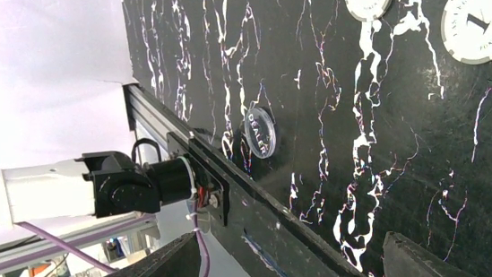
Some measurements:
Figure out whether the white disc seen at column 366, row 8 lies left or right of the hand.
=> Right.
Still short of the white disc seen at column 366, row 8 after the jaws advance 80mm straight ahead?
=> Yes.
